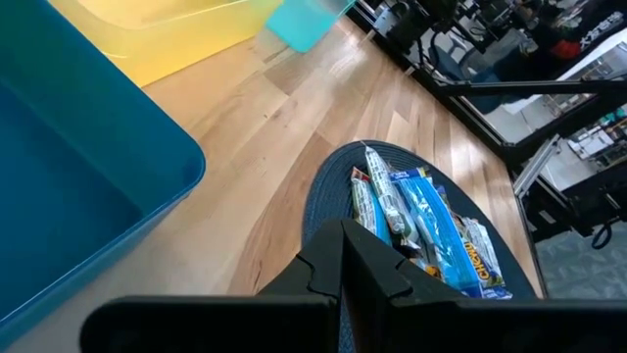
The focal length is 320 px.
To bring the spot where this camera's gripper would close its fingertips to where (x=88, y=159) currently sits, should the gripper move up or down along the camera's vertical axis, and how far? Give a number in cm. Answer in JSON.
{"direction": "up", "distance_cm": 3.1}

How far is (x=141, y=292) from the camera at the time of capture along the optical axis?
16.5 centimetres

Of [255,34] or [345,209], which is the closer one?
[345,209]

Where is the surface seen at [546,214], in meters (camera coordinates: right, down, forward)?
(0.538, 0.082, 0.733)

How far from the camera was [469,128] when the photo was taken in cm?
69.0

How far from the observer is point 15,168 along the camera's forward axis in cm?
16.2

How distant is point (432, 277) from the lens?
66mm

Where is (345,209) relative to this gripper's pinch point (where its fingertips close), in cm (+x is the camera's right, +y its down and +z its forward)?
(1.7, 0.9, 18.5)

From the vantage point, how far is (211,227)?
21.0 centimetres

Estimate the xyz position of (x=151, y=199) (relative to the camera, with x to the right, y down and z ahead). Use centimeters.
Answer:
(-9.5, 1.2, 18.2)

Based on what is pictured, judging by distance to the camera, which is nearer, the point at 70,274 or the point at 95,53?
the point at 70,274

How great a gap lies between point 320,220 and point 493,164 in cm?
53.4

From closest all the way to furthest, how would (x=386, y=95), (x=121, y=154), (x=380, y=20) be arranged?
1. (x=121, y=154)
2. (x=386, y=95)
3. (x=380, y=20)

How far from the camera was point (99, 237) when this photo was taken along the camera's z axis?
0.550ft

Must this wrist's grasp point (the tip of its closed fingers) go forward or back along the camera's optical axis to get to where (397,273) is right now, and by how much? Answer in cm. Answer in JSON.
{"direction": "back", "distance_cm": 4.2}

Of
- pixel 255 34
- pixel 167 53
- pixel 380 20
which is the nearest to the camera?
pixel 167 53

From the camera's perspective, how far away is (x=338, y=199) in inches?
11.67

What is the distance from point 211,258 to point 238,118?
13.4 cm

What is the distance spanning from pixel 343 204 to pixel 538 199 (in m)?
0.645

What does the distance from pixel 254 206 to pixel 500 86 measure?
59.9 centimetres

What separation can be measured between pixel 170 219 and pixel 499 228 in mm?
481

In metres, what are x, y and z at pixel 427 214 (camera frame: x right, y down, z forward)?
(0.095, 0.030, 0.270)

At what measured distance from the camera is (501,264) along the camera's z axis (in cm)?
42.3

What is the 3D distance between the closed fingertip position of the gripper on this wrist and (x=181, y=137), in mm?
97

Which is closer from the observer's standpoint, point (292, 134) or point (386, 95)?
point (292, 134)

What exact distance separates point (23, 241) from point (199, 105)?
152 mm

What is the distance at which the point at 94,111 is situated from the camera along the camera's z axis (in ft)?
0.554
